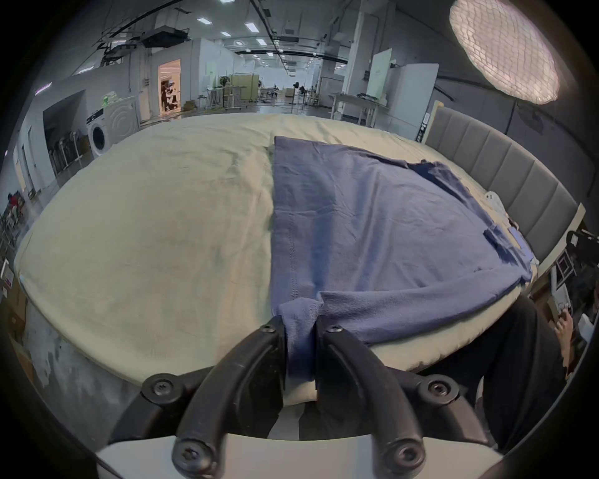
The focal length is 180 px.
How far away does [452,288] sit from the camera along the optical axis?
0.483 ft

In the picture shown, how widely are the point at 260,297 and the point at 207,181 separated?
0.677 ft

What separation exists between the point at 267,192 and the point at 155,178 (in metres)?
0.228

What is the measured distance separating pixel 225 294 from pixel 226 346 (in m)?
0.043

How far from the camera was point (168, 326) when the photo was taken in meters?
0.105

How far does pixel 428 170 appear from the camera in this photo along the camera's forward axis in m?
0.398

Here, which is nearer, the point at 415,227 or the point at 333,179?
the point at 415,227

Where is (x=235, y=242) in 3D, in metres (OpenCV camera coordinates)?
(-0.063, 0.002, 0.168)

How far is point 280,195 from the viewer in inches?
8.82

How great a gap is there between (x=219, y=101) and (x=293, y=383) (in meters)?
6.571

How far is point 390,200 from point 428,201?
12.2 centimetres

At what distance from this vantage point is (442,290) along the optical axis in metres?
0.145

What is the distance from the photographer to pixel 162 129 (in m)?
0.558

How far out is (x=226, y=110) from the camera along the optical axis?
3.825m

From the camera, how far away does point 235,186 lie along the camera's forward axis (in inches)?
9.18

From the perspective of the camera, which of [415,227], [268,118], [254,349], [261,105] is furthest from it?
[261,105]

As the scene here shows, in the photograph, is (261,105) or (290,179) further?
(261,105)

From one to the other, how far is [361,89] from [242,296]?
6.204 metres

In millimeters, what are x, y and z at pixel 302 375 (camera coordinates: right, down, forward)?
(2, 79, 85)

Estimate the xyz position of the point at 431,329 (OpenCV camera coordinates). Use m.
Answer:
(0.122, 0.083, 0.122)

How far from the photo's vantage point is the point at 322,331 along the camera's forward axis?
0.084 m

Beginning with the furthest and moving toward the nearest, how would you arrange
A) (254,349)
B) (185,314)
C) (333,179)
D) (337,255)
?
(333,179) > (337,255) > (185,314) > (254,349)
